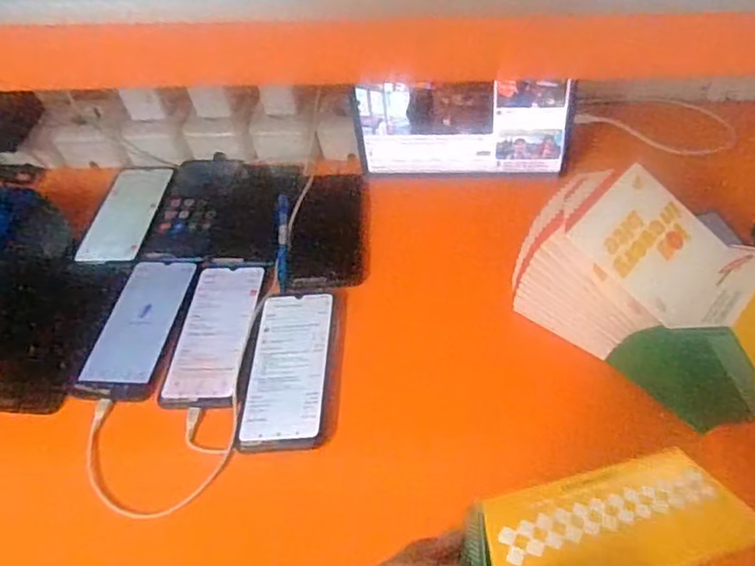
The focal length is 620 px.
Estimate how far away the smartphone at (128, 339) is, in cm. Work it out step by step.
Edge pixels: (163, 262), (108, 398)
Real span parallel to the image plane ~ 14.8 cm
Span in pixels = sqrt((163 - 108)**2 + (398 - 262)**2) = 147 px
Depth = focal length * real span / span in pixels = 620 * 14.8 / 147 = 62.4 cm
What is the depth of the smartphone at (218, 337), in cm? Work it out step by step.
Edge pixels: (232, 267), (191, 406)
Real span parallel to the image plane ~ 14.5 cm
Span in pixels = sqrt((232 - 191)**2 + (406 - 267)**2) = 145 px
Depth = focal length * real span / span in pixels = 620 * 14.5 / 145 = 62.0 cm
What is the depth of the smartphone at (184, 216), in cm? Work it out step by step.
Edge pixels: (206, 159), (174, 260)
Real span parallel to the image plane ~ 12.4 cm
Span in pixels = sqrt((206 - 174)**2 + (260 - 159)**2) = 106 px
Depth = focal length * real span / span in pixels = 620 * 12.4 / 106 = 72.5 cm
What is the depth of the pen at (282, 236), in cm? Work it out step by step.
Edge pixels: (283, 194), (282, 291)
Real span parallel to the image plane ~ 10.7 cm
Span in pixels = sqrt((283 - 282)**2 + (291 - 194)**2) = 97 px
Depth = focal length * real span / span in pixels = 620 * 10.7 / 97 = 68.4 cm
